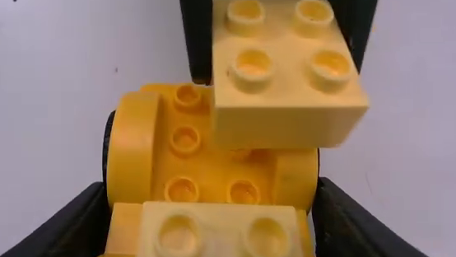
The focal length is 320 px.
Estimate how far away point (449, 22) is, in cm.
18.3
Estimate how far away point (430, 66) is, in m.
0.158
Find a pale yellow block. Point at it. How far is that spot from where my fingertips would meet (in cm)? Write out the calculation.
Where the fingertips would meet: pixel (209, 200), depth ≈ 9.5 cm
Pale yellow block: pixel (281, 115), depth ≈ 6.9 cm
Ahead = object depth - fingertip depth = 6.9 - 9.5 = -2.6 cm
Right of the fingertips ≈ 1.5 cm
Down from the fingertips ≈ -2.8 cm
Straight-line distance = sqrt(ahead^2 + right^2 + down^2) = sqrt((-2.6)^2 + 1.5^2 + (-2.8)^2) = 4.1 cm
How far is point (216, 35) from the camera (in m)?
0.079
